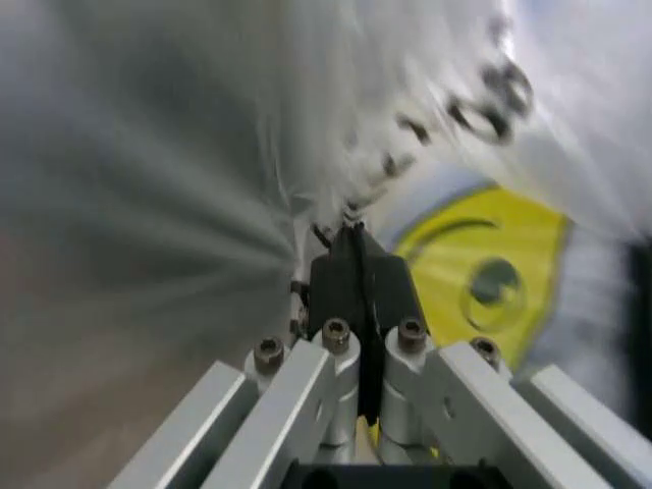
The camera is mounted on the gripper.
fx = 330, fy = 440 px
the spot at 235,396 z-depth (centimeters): 7.3
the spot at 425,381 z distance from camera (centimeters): 8.2
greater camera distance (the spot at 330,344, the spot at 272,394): spot at 330,344
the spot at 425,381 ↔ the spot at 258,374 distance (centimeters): 4.2
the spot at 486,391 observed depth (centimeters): 6.5
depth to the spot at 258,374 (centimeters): 8.5
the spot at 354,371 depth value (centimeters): 9.0
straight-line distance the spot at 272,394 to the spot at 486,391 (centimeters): 4.3
